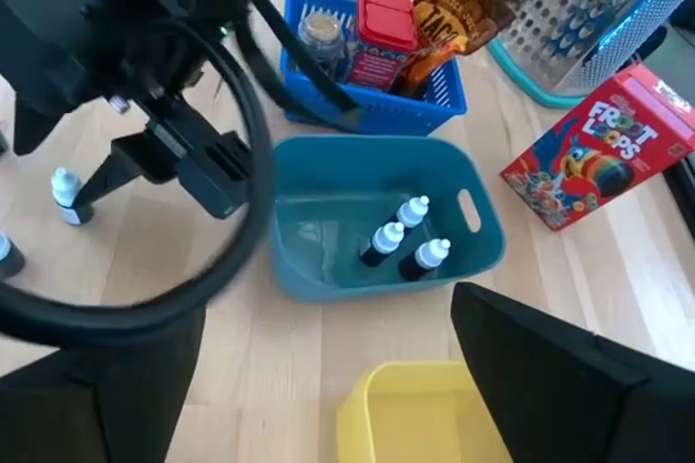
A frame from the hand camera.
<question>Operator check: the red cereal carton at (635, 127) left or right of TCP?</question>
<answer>Right.</answer>
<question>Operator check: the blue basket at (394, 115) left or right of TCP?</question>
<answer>Right.</answer>
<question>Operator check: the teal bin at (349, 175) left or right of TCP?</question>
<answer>Right.</answer>
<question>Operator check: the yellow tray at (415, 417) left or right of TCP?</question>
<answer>Right.</answer>
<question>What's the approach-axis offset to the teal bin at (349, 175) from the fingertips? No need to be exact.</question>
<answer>21 cm.</answer>
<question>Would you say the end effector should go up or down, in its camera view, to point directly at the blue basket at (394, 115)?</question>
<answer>Up.</answer>
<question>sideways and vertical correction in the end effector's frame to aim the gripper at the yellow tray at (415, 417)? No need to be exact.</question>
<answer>Right 7 cm and down 15 cm.</answer>
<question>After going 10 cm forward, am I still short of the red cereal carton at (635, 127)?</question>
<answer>Yes.</answer>
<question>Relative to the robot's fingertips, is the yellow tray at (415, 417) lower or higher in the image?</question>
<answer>Lower.</answer>
